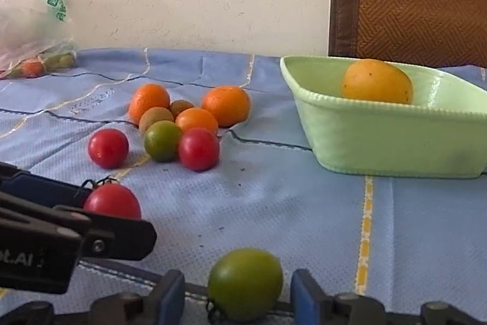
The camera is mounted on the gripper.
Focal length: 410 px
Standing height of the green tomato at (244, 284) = 3.3 cm.
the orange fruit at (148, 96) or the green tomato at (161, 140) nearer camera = The green tomato.
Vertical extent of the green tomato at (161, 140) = 2.3 cm.
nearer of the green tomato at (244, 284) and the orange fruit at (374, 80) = The green tomato.
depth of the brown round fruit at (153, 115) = 30.5 cm.
